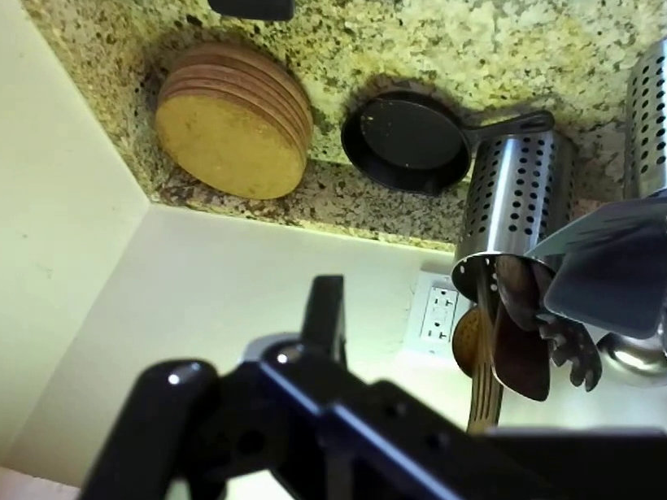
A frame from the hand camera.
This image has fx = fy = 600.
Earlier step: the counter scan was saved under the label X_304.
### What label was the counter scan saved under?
X_304

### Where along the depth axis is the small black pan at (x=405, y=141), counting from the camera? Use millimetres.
725 mm

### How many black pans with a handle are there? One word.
One

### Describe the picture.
An upside-down view of a granite kitchen counter shows a stack of round brown boards or coasters, a small black pan, and perforated metal holders with cooking utensils, with a dark gripper in front.

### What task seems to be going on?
A robot or hand-held gripper seems to be working at a kitchen counter with cookware and utensils.

